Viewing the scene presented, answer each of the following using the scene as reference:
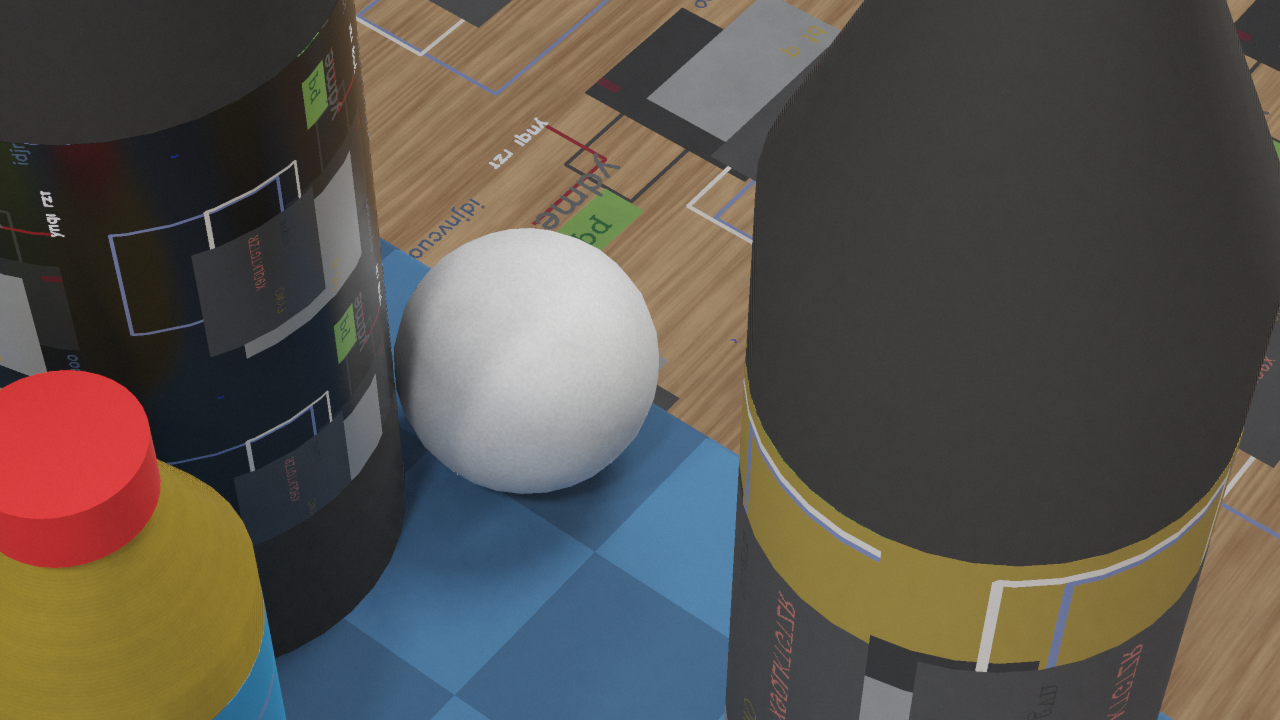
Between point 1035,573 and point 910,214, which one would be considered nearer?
point 910,214

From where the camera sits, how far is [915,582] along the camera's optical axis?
0.371 meters

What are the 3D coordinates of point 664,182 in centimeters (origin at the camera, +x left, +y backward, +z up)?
(-1.8, -184.0, 12.8)

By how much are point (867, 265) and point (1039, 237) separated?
2.4 cm

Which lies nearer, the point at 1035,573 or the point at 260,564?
the point at 1035,573

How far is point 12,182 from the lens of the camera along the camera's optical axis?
0.417 metres

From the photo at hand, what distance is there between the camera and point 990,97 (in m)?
0.319

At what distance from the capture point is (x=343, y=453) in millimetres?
503

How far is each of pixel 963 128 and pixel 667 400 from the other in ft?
4.553

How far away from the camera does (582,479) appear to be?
1.781 ft

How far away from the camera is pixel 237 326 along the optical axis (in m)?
0.454

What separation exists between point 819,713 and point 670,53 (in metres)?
1.544

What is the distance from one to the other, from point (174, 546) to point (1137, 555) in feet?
0.512

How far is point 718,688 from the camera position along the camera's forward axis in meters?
0.527

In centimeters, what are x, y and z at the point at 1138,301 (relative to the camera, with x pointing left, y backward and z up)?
(-6.5, -33.1, 0.8)

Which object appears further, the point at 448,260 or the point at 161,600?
the point at 448,260

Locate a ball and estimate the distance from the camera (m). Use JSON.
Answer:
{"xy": [526, 361], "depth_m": 0.518}

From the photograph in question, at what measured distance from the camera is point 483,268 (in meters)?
0.527
